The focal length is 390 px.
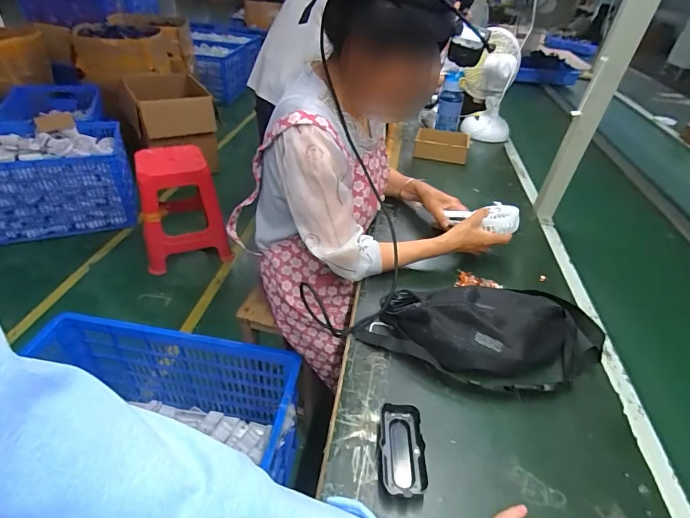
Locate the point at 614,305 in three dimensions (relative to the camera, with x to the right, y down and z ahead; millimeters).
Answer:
(596, 102, 862)

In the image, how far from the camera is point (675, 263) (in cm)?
88.7

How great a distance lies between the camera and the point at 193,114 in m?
1.962

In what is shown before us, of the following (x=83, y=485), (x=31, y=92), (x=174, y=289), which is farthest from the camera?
(x=31, y=92)

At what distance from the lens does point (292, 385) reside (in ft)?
3.071

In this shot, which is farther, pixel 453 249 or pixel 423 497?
pixel 453 249

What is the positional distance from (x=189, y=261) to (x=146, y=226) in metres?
0.276

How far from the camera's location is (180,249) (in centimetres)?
161.0

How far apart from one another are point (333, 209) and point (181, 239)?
1.140 meters

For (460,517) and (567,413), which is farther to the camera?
(567,413)

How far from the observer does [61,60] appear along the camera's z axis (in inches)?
82.12

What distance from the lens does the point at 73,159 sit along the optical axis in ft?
5.258

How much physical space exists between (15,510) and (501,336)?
1.802 feet

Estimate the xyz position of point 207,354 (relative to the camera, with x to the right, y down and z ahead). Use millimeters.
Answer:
(-358, 249, 1019)

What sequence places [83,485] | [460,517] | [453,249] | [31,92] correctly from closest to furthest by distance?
[83,485]
[460,517]
[453,249]
[31,92]

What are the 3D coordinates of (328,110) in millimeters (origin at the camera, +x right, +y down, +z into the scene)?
(-28, -245, 646)

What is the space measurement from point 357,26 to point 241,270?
1393mm

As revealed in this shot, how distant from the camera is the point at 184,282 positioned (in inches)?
65.13

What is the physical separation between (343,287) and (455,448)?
0.428 m

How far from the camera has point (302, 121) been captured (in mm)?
614

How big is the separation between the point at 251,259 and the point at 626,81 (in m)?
2.098

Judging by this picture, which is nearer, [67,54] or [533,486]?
[533,486]

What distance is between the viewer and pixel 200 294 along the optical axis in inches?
63.53
